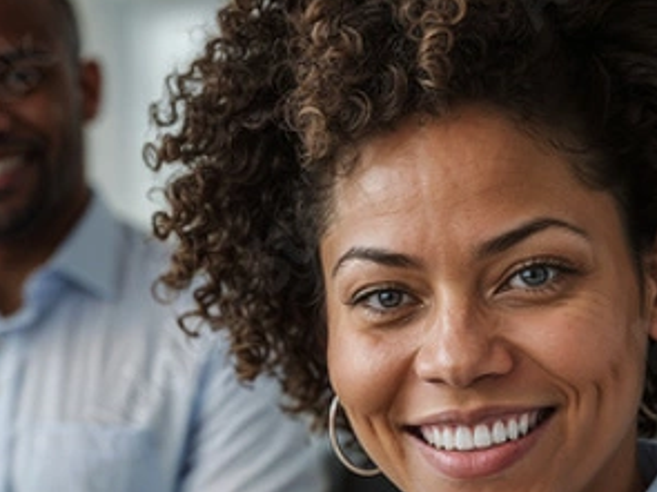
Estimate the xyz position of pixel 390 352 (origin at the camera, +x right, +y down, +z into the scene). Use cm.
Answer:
(5, 9, 149)

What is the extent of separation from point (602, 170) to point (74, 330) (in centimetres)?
109

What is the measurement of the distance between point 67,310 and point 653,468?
3.46ft

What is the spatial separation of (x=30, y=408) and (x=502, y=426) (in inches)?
42.0

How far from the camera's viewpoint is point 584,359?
4.74ft

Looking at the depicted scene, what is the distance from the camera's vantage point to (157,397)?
2.34m

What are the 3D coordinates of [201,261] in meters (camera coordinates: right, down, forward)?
(-0.12, 0.02, 1.80)

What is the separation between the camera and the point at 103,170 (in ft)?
41.8

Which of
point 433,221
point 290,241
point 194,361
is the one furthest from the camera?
point 194,361

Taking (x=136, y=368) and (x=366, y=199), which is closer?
(x=366, y=199)

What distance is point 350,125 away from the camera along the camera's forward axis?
1526 mm

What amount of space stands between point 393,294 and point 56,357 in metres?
1.01

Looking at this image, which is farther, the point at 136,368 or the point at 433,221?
the point at 136,368

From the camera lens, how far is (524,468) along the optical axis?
1.47 meters

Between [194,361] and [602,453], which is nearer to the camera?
[602,453]

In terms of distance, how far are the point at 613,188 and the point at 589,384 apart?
17cm

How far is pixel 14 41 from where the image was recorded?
2522mm

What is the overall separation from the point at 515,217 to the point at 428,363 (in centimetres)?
13

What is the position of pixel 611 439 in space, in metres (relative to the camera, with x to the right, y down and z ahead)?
(0.23, 0.16, 1.49)

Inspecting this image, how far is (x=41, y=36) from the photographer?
2559 mm

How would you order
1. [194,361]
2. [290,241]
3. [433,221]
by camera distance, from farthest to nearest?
1. [194,361]
2. [290,241]
3. [433,221]

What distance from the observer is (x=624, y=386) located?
1484mm

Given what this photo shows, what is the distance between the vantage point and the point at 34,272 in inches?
96.6
